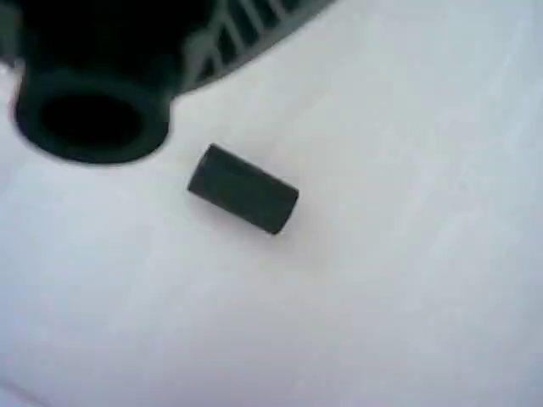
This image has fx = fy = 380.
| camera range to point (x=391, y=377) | 28.8 centimetres. |
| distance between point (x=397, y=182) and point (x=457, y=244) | 6.6 centimetres. |
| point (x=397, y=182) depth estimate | 30.0 centimetres. |
